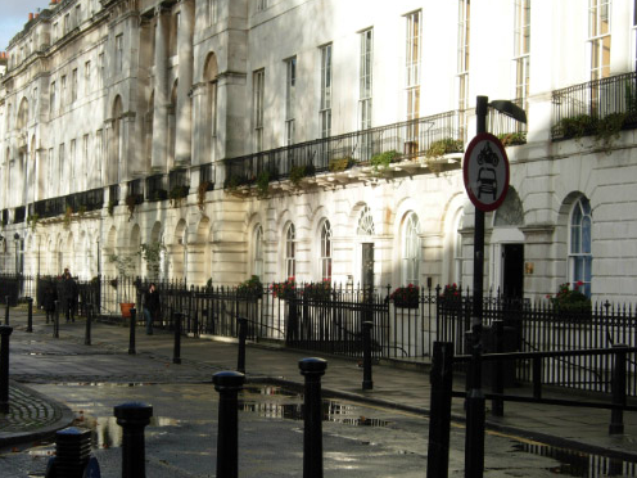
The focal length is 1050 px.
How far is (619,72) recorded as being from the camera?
20.2 metres

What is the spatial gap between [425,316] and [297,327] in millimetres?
3330

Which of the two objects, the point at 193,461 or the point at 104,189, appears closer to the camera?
the point at 193,461

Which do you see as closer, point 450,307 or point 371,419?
point 371,419

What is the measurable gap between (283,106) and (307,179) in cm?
434

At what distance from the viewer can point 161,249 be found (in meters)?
43.0

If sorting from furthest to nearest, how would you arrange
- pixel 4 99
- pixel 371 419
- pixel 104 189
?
pixel 4 99 > pixel 104 189 > pixel 371 419

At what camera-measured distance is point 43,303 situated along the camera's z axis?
50866mm

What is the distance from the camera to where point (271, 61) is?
117 ft

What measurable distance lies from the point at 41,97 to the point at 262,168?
1303 inches

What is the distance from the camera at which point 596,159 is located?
20439mm

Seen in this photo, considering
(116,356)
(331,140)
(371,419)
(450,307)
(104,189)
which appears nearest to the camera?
(371,419)

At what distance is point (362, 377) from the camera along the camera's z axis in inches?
731

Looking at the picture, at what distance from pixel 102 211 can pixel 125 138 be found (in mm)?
4733

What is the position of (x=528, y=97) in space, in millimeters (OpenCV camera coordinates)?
(4449, -3008, 22358)

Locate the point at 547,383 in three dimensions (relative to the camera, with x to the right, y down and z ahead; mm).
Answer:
(3720, 2346, 17122)

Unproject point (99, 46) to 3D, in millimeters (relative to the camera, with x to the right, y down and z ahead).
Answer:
(-11316, -9924, 53982)

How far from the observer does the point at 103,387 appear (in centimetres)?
1699

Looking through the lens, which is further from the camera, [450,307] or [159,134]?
[159,134]

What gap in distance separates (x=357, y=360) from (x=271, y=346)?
5246mm

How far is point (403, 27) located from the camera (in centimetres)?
2817

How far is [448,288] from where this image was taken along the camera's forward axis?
23.5 metres

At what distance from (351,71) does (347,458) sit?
21.7 metres
